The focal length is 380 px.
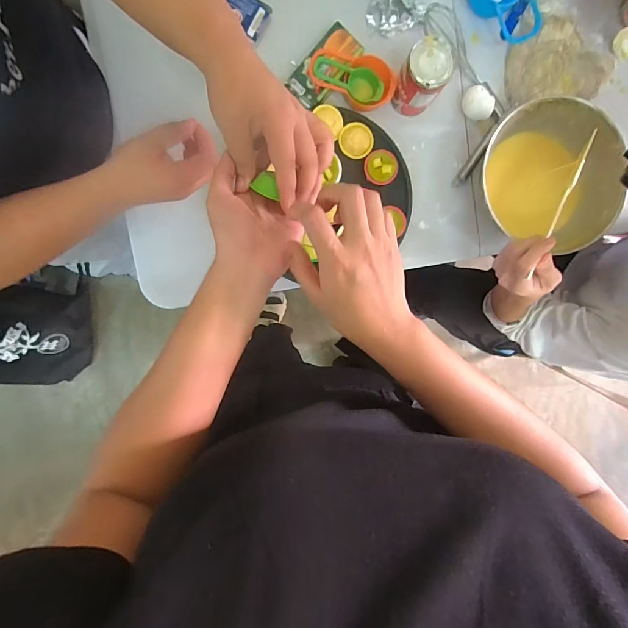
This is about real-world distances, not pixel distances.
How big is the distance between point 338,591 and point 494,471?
0.111 metres

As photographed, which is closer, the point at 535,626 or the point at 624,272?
the point at 535,626

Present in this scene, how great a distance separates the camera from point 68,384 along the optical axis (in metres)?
1.203

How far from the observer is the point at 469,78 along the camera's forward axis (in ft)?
2.027

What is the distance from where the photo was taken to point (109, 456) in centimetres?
30.7

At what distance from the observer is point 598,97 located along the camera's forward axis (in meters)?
0.630

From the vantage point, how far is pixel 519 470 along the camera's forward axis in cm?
22.2

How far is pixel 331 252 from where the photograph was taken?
0.289m

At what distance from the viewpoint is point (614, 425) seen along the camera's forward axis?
52.05 inches

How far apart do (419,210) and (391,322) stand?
401 mm

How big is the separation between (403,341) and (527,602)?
0.604 ft

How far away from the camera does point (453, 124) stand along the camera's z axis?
64.0 centimetres

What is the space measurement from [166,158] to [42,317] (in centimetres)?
88.0

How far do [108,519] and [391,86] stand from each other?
656 millimetres

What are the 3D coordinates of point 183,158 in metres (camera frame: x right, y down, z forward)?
(-0.139, -0.167, 0.406)

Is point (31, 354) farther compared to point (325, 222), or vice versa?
point (31, 354)

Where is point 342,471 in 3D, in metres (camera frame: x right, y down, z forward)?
(0.016, 0.088, 0.213)

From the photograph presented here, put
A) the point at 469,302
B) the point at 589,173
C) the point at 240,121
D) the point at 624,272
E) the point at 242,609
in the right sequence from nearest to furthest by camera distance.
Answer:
the point at 242,609
the point at 240,121
the point at 589,173
the point at 624,272
the point at 469,302

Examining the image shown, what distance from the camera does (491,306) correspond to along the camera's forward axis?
772mm

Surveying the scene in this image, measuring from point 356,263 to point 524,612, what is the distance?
0.725ft

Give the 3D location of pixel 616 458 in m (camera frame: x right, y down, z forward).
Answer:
(1.060, 0.508, 1.332)

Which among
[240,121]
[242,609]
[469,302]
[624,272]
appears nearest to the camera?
[242,609]

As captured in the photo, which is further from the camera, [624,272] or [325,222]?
[624,272]
